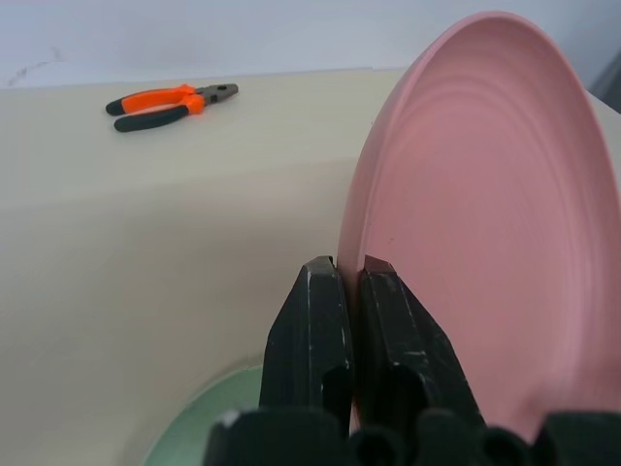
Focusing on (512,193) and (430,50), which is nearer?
(430,50)

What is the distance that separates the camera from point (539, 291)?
0.613 feet

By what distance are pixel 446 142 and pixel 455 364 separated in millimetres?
102

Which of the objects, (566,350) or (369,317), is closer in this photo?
(369,317)

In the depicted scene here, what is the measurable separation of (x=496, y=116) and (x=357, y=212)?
11.0 centimetres

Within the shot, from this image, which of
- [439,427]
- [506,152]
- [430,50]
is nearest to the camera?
[439,427]

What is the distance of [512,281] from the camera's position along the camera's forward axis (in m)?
0.173

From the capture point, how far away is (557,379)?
0.182 meters

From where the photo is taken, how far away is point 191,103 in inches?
15.98

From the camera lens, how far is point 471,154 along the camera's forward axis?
0.154m

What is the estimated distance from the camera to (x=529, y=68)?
0.158m

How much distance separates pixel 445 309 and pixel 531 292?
7.1 cm

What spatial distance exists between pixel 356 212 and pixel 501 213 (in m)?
0.110

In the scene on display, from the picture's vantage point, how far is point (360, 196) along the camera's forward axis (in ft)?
0.284

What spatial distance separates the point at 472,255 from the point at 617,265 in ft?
0.340

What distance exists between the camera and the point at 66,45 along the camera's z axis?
0.414 m

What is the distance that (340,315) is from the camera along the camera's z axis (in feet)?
0.234

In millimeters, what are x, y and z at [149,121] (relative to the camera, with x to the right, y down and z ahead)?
(-168, -120, 397)

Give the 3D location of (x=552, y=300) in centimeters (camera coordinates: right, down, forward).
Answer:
(12.3, 3.3, 19.2)

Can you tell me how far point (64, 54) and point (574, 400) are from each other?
0.544 m

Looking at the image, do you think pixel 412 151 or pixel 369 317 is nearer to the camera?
pixel 369 317

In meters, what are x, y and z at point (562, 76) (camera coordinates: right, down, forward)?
(0.111, -0.071, 0.167)

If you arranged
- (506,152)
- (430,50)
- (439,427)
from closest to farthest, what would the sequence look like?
(439,427) < (430,50) < (506,152)
